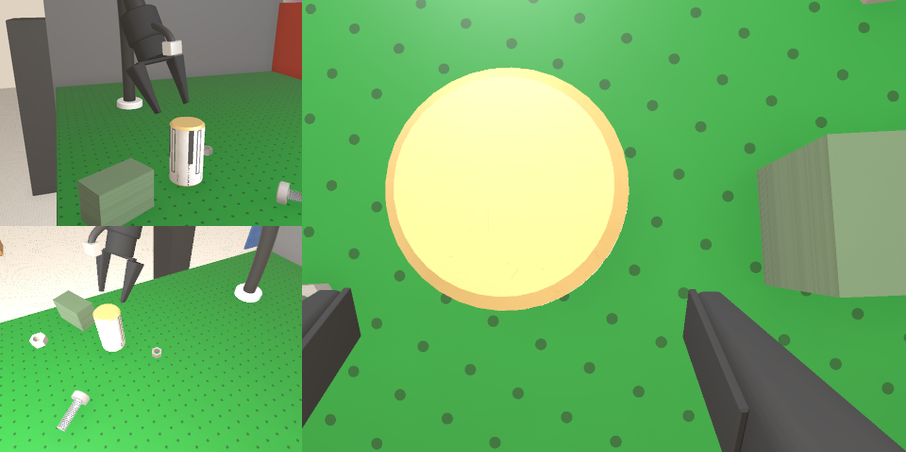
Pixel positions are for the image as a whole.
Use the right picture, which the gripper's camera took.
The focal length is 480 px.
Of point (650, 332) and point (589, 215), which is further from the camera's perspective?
point (650, 332)

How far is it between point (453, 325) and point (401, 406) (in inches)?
1.90

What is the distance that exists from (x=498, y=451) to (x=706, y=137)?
191mm

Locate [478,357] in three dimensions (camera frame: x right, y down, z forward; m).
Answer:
(-0.064, 0.067, 0.240)

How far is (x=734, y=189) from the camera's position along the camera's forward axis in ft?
0.81

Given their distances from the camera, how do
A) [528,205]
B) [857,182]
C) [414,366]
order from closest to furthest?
[528,205]
[857,182]
[414,366]

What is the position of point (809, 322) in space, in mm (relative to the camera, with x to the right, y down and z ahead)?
(101, 48, 245)

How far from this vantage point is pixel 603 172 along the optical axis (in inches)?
4.88

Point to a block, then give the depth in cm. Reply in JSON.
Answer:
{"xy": [869, 215], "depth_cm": 17.6}

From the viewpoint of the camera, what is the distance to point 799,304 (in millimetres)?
246

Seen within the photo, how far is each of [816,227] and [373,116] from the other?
0.718ft

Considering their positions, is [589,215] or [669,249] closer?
[589,215]

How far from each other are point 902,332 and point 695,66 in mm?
168

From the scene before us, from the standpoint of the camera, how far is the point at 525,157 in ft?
0.41

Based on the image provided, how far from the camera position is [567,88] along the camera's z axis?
0.13 m

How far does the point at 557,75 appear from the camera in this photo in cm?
25.0

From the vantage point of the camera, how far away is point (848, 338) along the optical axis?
24.6cm

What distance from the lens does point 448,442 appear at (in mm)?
237

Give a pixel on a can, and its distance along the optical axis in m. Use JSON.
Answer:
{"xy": [507, 188], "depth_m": 0.123}
